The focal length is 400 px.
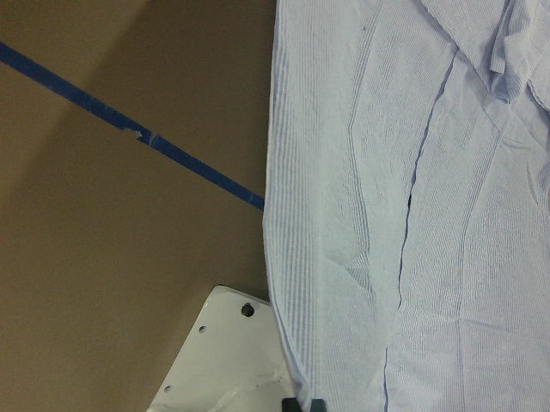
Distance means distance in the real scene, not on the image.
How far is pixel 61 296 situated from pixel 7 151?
4.21 inches

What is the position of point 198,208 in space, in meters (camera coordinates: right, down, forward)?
(-0.062, 0.000, 0.322)

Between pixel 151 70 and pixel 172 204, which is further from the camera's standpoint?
pixel 172 204

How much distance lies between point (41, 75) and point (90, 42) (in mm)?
37

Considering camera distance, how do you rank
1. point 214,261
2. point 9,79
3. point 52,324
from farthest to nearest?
point 214,261 → point 52,324 → point 9,79

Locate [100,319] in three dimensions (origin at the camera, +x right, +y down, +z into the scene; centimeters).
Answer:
(-13.3, 8.5, 30.5)

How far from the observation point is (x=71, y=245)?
0.920 ft

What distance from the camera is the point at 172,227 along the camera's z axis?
315mm

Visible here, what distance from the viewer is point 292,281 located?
0.198m

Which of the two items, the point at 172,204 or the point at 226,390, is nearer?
the point at 172,204

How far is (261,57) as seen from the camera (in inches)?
12.45

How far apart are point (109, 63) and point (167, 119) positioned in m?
0.052

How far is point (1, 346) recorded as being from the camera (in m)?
0.274

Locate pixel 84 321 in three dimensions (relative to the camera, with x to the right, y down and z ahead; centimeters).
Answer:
(-14.3, 8.5, 29.9)

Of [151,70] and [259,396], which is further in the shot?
[259,396]

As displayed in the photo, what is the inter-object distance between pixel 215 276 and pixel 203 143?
0.115 metres

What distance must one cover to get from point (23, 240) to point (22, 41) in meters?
0.125

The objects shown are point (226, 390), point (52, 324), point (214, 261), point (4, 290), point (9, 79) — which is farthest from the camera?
point (226, 390)

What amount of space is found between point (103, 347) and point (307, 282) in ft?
0.658

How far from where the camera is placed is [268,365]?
389 millimetres

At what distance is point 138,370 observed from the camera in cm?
33.1

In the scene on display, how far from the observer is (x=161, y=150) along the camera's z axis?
295mm

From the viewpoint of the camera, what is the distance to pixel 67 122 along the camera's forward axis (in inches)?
10.18
